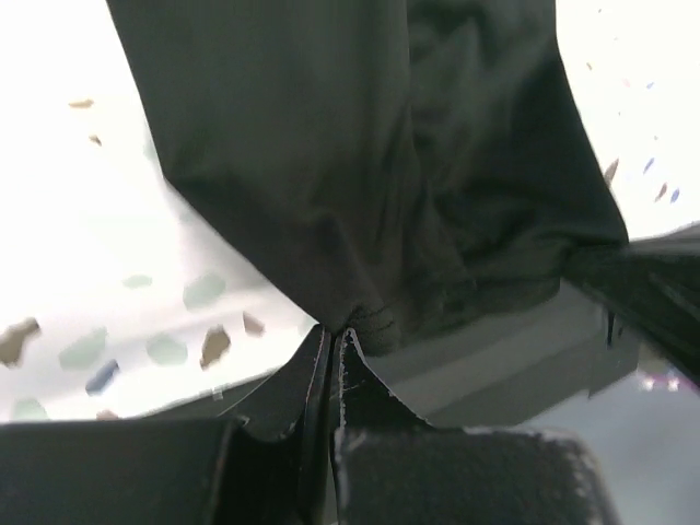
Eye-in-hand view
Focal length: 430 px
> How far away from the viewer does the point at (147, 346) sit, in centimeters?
18.1 centimeters, roughly.
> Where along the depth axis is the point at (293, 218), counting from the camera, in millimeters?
Around 191 millimeters.
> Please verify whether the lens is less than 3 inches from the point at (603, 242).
No
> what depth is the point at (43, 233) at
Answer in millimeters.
Roughly 153 millimeters from the viewpoint.
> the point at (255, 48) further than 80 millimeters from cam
Yes
